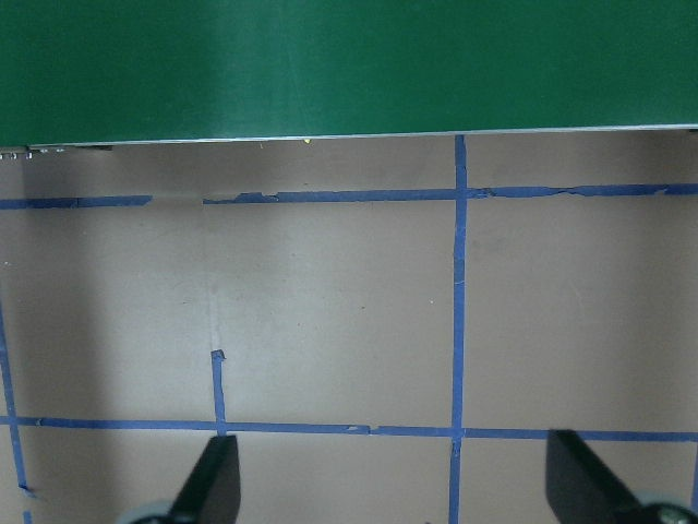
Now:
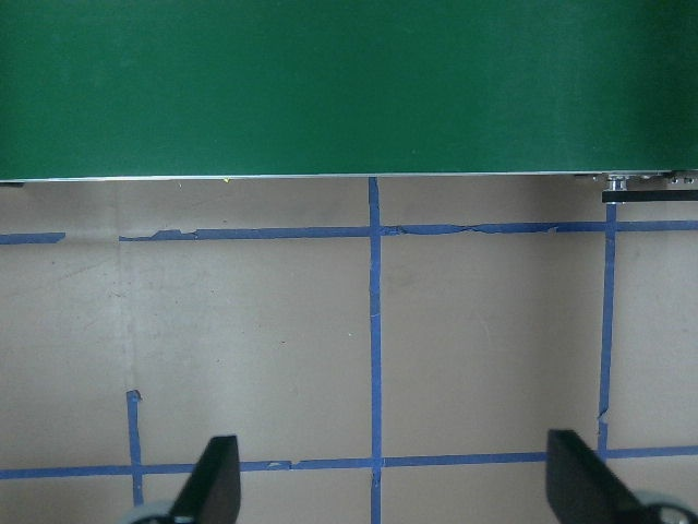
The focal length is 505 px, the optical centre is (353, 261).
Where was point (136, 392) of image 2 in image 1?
[220, 352]
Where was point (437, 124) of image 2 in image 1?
[537, 75]
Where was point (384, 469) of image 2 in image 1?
[464, 440]
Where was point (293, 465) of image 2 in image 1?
[372, 430]
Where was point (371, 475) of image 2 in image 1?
[451, 444]
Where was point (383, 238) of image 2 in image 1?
[469, 201]
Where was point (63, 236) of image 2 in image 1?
[150, 199]
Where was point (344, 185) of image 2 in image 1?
[429, 144]
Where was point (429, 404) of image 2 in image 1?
[514, 376]
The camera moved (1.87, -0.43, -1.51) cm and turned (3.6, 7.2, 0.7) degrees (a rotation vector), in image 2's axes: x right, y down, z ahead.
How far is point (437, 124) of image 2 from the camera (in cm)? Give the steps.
Same point in image 1: (537, 75)
Lens distortion: small
Corrected for the turn = (537, 75) rotated by (-3.6, -7.2, -0.7) degrees = (463, 114)
Disparity in x = 463 - 437 = 26 px
Pixels from centre = 463 - 353 = 110 px
Depth = (focal length × move right - pixels from centre × move ahead) / disparity = (505 × 1.87 - 110 × (-1.51)) / 26 = (944.35 - (-166.1)) / 26 = 1110.45 / 26 = 42.7 cm
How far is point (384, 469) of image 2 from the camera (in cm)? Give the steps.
Same point in image 1: (464, 440)
Lens distortion: small
Corrected for the turn = (464, 440) rotated by (-3.6, -7.2, -0.7) degrees = (403, 472)
Disparity in x = 403 - 384 = 19 px
Pixels from centre = 403 - 353 = 50 px
Depth = (focal length × move right - pixels from centre × move ahead) / disparity = (505 × 1.87 - 50 × (-1.51)) / 19 = (944.35 - (-75.5)) / 19 = 1019.85 / 19 = 53.7 cm
